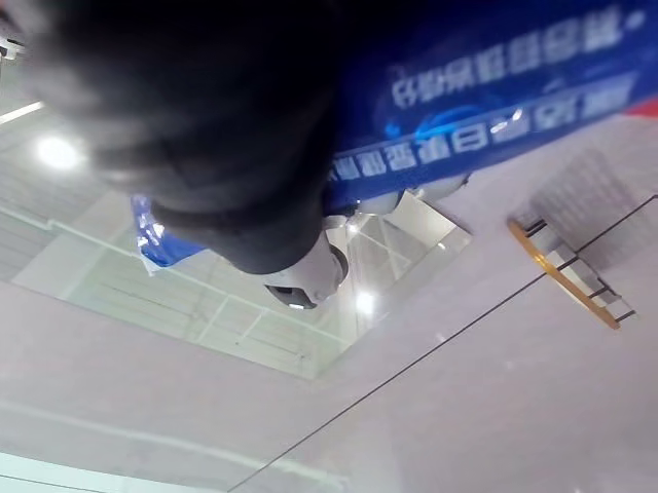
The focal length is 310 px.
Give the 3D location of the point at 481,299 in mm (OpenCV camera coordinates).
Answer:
(352, 93, 682)

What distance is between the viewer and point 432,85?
0.167 ft

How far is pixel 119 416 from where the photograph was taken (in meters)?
0.909

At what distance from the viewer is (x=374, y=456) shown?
113.2 cm

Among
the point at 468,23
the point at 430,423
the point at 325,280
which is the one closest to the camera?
the point at 468,23

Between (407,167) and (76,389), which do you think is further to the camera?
(76,389)

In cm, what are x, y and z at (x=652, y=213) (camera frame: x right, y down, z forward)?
(61.2, -8.1, 56.3)

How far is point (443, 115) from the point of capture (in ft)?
0.180

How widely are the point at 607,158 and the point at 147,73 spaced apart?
0.679m

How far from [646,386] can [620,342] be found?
0.325 m

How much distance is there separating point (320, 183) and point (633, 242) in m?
0.819

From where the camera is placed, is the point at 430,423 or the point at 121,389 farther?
the point at 430,423

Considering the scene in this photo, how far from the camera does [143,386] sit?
826mm

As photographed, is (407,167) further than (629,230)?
No

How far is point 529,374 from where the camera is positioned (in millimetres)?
870

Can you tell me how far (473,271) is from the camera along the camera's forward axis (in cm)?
63.1

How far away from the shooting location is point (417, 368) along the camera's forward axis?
831 millimetres

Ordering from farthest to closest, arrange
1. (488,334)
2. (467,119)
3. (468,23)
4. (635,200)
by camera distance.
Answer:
(488,334) > (635,200) > (467,119) > (468,23)

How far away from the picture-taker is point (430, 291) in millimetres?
660

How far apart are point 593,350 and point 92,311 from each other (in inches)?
48.85

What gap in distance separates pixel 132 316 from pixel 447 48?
79.6cm

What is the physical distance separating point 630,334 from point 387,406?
66.5cm

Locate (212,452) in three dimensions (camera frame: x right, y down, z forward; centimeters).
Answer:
(-38.4, 68.7, 108.3)
